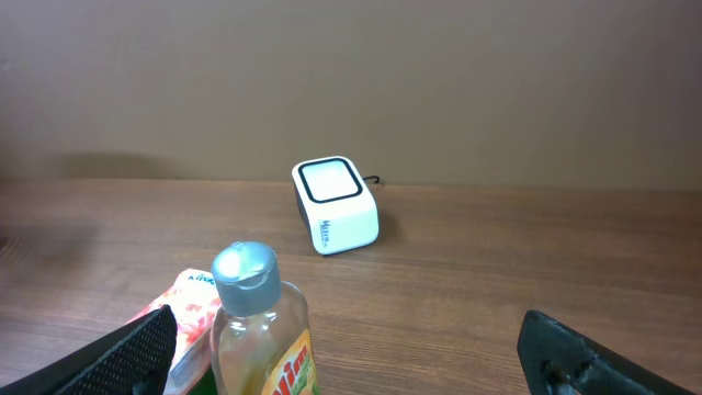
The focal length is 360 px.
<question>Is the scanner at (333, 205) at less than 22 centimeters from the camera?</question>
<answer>nope</answer>
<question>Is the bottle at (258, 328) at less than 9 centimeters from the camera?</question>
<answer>nope</answer>
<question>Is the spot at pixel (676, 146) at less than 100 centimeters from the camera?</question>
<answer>yep</answer>
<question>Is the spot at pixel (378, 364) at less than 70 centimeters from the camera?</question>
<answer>yep</answer>
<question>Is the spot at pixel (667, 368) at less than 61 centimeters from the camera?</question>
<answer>yep</answer>
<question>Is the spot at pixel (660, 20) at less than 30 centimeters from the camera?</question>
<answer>nope</answer>
